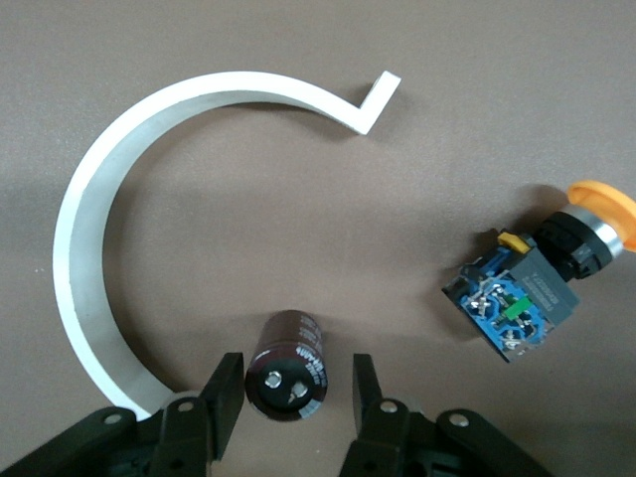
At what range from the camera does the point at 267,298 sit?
0.179 meters

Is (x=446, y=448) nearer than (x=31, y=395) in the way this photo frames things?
Yes

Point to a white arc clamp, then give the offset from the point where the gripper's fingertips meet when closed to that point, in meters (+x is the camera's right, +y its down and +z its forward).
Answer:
(83, 228), offset (-0.087, -0.068, -0.008)

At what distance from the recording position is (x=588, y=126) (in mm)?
173

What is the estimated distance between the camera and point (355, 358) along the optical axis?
0.505 ft

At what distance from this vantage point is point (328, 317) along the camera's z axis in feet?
0.594

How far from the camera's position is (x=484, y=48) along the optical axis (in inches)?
6.62

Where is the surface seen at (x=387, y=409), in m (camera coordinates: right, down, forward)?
(0.020, 0.050, 0.115)

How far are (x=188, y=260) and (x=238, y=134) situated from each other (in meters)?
0.061

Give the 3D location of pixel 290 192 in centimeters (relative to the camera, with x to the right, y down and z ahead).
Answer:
(-1.4, -2.3, 17.4)

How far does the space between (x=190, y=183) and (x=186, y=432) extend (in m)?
0.107

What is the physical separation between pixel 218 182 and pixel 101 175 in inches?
1.81

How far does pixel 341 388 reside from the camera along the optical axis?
185 mm

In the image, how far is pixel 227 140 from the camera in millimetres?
170

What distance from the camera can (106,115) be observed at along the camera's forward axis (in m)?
0.168

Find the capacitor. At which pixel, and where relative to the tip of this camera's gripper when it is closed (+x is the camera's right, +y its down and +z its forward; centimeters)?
(285,365), offset (-0.2, -2.0, -3.0)

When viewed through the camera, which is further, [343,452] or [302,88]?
[343,452]

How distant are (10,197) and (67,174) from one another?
0.028m

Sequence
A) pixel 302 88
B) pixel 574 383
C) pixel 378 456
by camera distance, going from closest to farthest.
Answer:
pixel 378 456 → pixel 302 88 → pixel 574 383
